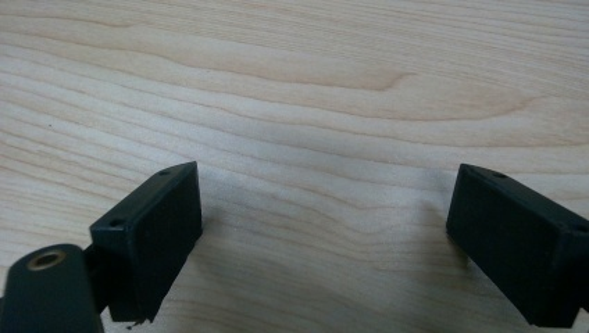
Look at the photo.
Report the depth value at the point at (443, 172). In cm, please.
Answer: 10.9 centimeters
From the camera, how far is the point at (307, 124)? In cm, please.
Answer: 11.9 centimeters
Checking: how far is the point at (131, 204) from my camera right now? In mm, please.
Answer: 64 millimeters
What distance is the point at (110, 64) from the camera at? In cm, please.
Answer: 13.5 centimeters
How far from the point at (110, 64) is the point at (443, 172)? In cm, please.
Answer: 14.7 centimeters
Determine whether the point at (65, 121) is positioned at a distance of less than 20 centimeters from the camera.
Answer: Yes
